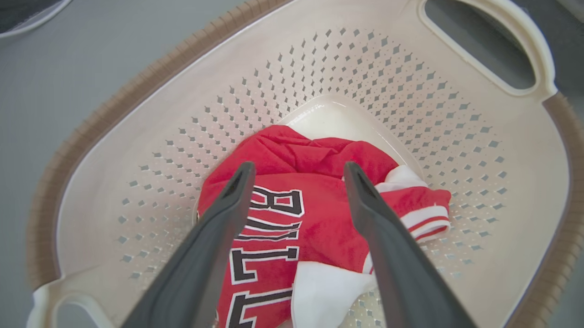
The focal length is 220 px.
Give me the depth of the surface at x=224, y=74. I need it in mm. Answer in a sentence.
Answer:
Looking through the camera, the surface at x=224, y=74 is about 153 millimeters away.
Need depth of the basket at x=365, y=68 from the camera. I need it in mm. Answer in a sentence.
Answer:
The depth of the basket at x=365, y=68 is 221 millimeters.
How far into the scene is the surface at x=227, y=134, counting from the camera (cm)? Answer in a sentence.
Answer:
Seen from the camera, the surface at x=227, y=134 lies at a depth of 20.2 centimeters.
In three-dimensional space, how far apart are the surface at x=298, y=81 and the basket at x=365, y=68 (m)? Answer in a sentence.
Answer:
The basket at x=365, y=68 lies at a distance from the surface at x=298, y=81 of about 0.069 meters.
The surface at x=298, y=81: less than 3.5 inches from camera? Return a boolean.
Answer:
False
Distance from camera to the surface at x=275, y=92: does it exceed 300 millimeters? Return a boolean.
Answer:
False
